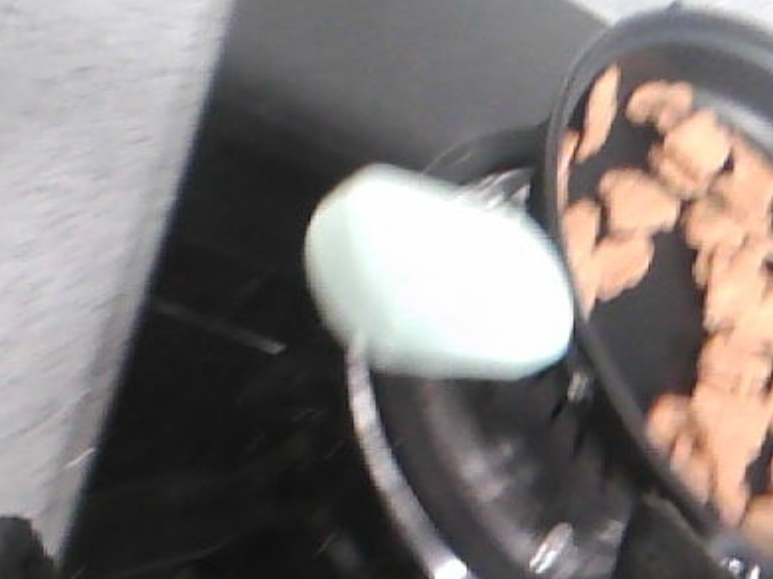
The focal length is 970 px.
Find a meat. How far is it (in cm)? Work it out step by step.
Pixel: (603, 97)
Edge pixels: (591, 154), (609, 67)
Size in the image = sqrt((609 - 591)**2 + (154 - 67)**2) = 89 px
Actual size ~ 2.3 cm
Depth = focal length * actual size / size in the image = 970 * 2.3 / 89 = 25.1 cm
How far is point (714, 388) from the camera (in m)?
0.258
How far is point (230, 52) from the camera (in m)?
0.314
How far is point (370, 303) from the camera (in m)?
0.154
